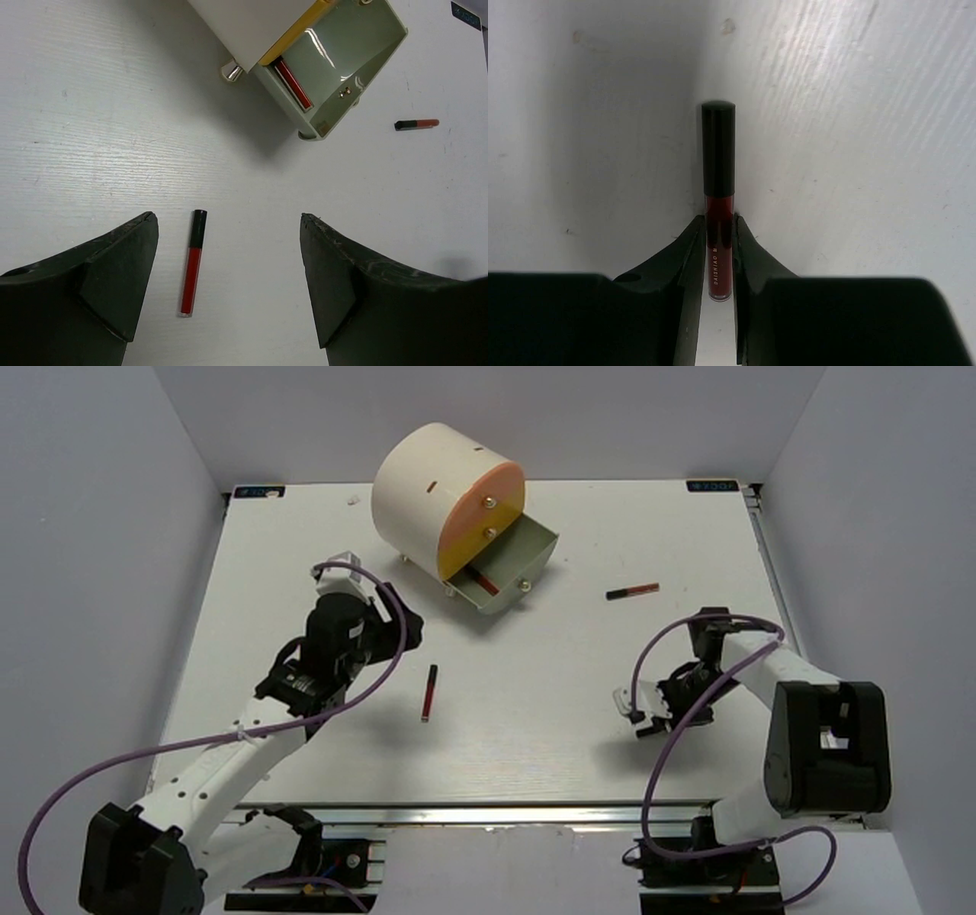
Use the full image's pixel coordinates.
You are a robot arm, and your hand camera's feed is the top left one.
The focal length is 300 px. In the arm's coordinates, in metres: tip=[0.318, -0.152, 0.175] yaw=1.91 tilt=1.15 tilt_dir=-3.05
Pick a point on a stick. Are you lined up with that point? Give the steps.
Stick: at (192, 262)
Where the gripper would land if lowered vertically: (155, 232)
Gap right in the picture ≈ 0.037 m
Gap up in the picture ≈ -0.029 m
Picture right, in the arm's axes = (cos(yaw), sin(yaw)) = (cos(1.91), sin(1.91)) = (-0.333, 0.943)
Picture up, in the arm's axes = (-sin(yaw), cos(yaw)) = (-0.943, -0.333)
Move = gap right * picture right + gap up * picture up = 0.037 * (-0.333, 0.943) + (-0.029) * (-0.943, -0.333) = (0.015, 0.045) m
Target = tip + move = (0.318, -0.152) + (0.015, 0.045) = (0.333, -0.107) m
Distance to move = sqrt(0.015^2 + 0.045^2) = 0.047 m
Lined up (within 0.02 m)? 0.047 >= 0.02, so no
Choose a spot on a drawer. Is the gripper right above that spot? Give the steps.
Drawer: at (359, 53)
Where the gripper would land if lowered vertically: (155, 232)
Gap right in the picture ≈ 0.232 m
Gap up in the picture ≈ 0.232 m
Picture right, in the arm's axes = (cos(yaw), sin(yaw)) = (cos(1.91), sin(1.91)) = (-0.333, 0.943)
Picture up, in the arm's axes = (-sin(yaw), cos(yaw)) = (-0.943, -0.333)
Move = gap right * picture right + gap up * picture up = 0.232 * (-0.333, 0.943) + 0.232 * (-0.943, -0.333) = (-0.296, 0.142) m
Target = tip + move = (0.318, -0.152) + (-0.296, 0.142) = (0.022, -0.010) m
Distance to move = sqrt((-0.296)^2 + 0.142^2) = 0.328 m
Lined up (within 0.02 m)? 0.328 >= 0.02, so no
